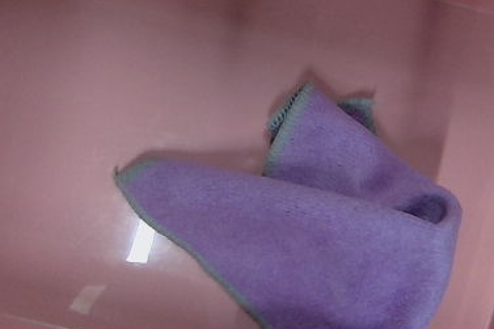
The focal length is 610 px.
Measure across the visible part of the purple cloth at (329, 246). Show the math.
Actual size ≈ 12.4 cm
Edge pixels: (230, 291), (450, 192)
Size in pixels = √((450 − 230)² + (291 − 192)²) = 241 px
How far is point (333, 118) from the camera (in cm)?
30.1
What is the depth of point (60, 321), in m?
0.322
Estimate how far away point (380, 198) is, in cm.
29.1
